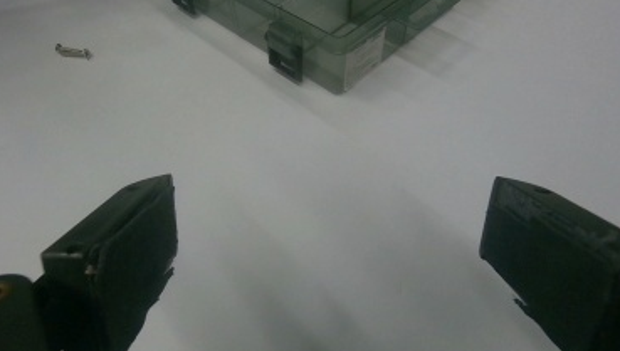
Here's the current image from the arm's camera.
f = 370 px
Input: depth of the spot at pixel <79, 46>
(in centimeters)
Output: 26.4 cm
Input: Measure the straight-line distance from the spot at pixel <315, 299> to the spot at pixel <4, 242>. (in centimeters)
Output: 15.5 cm
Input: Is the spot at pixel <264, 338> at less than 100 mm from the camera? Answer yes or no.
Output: No
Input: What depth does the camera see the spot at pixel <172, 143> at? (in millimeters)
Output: 203 mm
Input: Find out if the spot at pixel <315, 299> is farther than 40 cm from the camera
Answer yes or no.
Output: No
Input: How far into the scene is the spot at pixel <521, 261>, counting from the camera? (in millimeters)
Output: 80 mm
